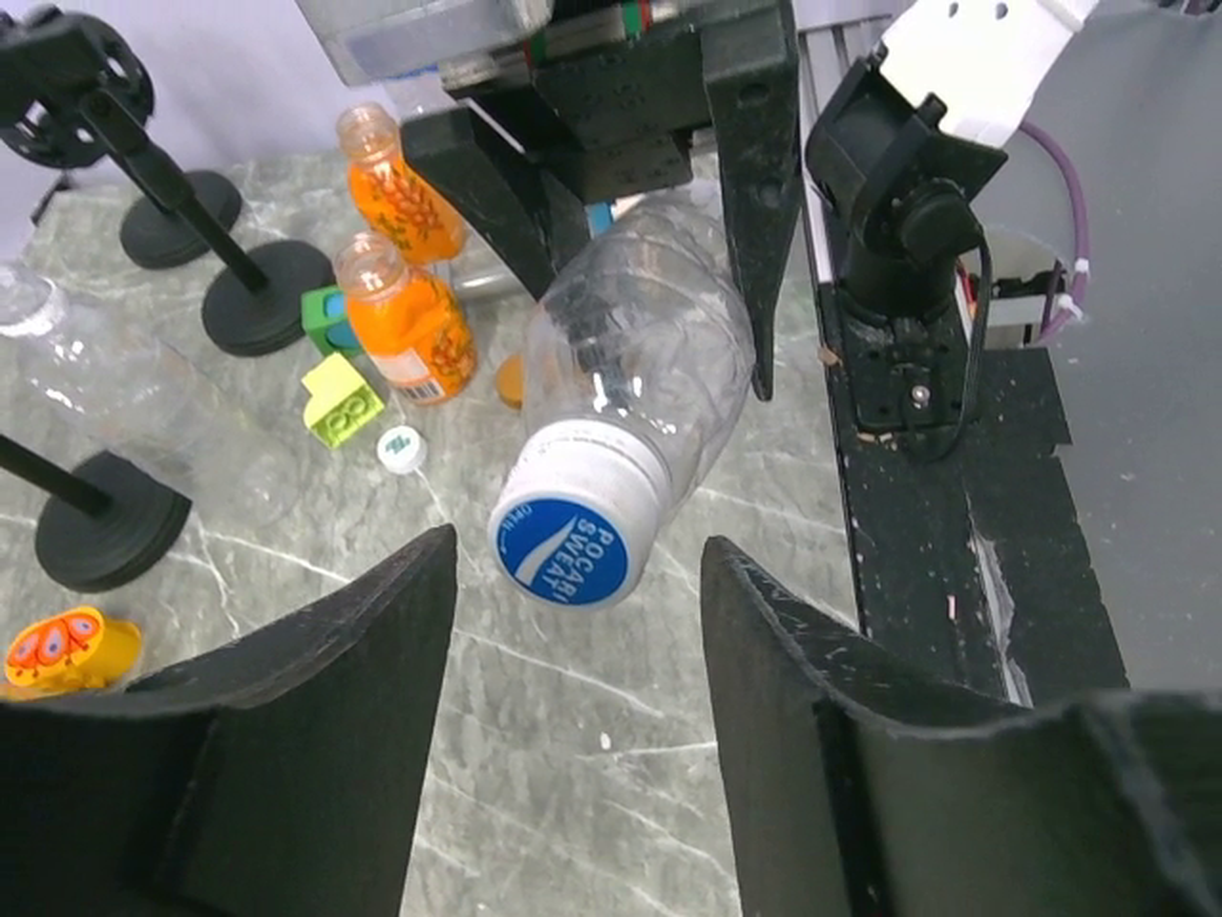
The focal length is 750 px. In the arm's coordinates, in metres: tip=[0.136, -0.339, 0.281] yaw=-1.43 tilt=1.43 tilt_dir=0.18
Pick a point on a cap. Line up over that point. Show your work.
Cap: at (583, 505)
Where the gripper would land: (578, 552)
Offset right in the picture ≈ 0.007 m
Offset up in the picture ≈ -0.003 m
Picture right, in the arm's axes = (cos(yaw), sin(yaw)) = (cos(-1.43), sin(-1.43)) = (0.140, -0.990)
Picture up, in the arm's axes = (-sin(yaw), cos(yaw)) = (0.990, 0.140)
Move = offset right × picture right + offset up × picture up = 0.007 × (0.140, -0.990) + (-0.003) × (0.990, 0.140) = (-0.002, -0.007) m
New position = tip + move = (0.136, -0.339) + (-0.002, -0.007) = (0.134, -0.346) m
Length of the move = √((-0.002)² + (-0.007)²) = 0.007 m
Lined up to begin with (within 0.02 m)? 0.007 < 0.02, so yes
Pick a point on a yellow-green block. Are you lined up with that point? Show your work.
Yellow-green block: at (340, 405)
Where the gripper would land: (578, 552)
Offset right in the picture ≈ -0.230 m
Offset up in the picture ≈ 0.225 m
Picture right, in the arm's axes = (cos(yaw), sin(yaw)) = (cos(-1.43), sin(-1.43)) = (0.140, -0.990)
Picture up, in the arm's axes = (-sin(yaw), cos(yaw)) = (0.990, 0.140)
Move = offset right × picture right + offset up × picture up = -0.230 × (0.140, -0.990) + 0.225 × (0.990, 0.140) = (0.191, 0.259) m
New position = tip + move = (0.136, -0.339) + (0.191, 0.259) = (0.327, -0.080) m
Length of the move = √(0.191² + 0.259²) = 0.322 m
Lined up (within 0.02 m)? 0.322 ≥ 0.02, so no
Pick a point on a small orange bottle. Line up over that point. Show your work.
Small orange bottle: at (401, 209)
Where the gripper would land: (578, 552)
Offset right in the picture ≈ -0.188 m
Offset up in the picture ≈ 0.359 m
Picture right, in the arm's axes = (cos(yaw), sin(yaw)) = (cos(-1.43), sin(-1.43)) = (0.140, -0.990)
Picture up, in the arm's axes = (-sin(yaw), cos(yaw)) = (0.990, 0.140)
Move = offset right × picture right + offset up × picture up = -0.188 × (0.140, -0.990) + 0.359 × (0.990, 0.140) = (0.329, 0.236) m
New position = tip + move = (0.136, -0.339) + (0.329, 0.236) = (0.465, -0.103) m
Length of the move = √(0.329² + 0.236²) = 0.405 m
Lined up to begin with (within 0.02 m)? 0.405 ≥ 0.02, so no
